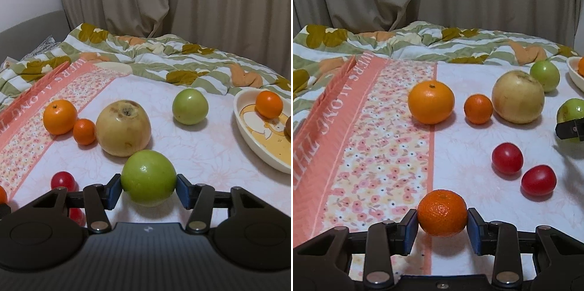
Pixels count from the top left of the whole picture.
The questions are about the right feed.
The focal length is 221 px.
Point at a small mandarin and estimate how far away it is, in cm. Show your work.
Position in the image: (442, 213)
Endpoints: (417, 214), (467, 211)
Size in pixels = √((467 − 417)² + (214 − 211)²) = 50 px
Actual size ≈ 3.2 cm
Distance from the camera = focal length × actual size ÷ size in pixels = 221 × 3.2 ÷ 50 = 14.1 cm
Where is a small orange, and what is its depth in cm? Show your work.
Position in the image: (478, 109)
Endpoints: (478, 93), (478, 125)
Size in pixels = 125 − 93 = 32 px
Actual size ≈ 3.9 cm
Distance from the camera = focal length × actual size ÷ size in pixels = 221 × 3.9 ÷ 32 = 26.9 cm
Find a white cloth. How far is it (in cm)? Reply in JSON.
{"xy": [482, 183], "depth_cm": 21.6}
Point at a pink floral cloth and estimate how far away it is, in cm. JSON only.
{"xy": [372, 165], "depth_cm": 23.3}
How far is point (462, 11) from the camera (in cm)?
121.0
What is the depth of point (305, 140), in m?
0.230
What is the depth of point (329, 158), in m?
0.242
